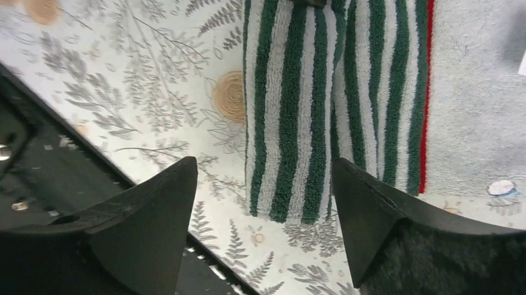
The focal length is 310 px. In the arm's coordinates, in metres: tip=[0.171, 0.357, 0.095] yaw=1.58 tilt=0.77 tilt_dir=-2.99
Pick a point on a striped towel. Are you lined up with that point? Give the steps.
Striped towel: pixel (312, 40)
Spot straight below the gripper: (270, 153)
Error right in the image ≈ 0.022 m
Error up in the image ≈ 0.064 m
Image right, in the arm's axes = (cos(yaw), sin(yaw)) = (cos(1.58), sin(1.58)) = (-0.009, 1.000)
Image up, in the arm's axes = (-sin(yaw), cos(yaw)) = (-1.000, -0.009)
Move = error right × image right + error up × image up = 0.022 × (-0.009, 1.000) + 0.064 × (-1.000, -0.009) = (-0.064, 0.021) m
Goal = tip + move = (0.171, 0.357) + (-0.064, 0.021) = (0.107, 0.378) m
Length of the move = √((-0.064)² + 0.021²) = 0.067 m
Lined up (within 0.02 m)? 0.067 ≥ 0.02, so no
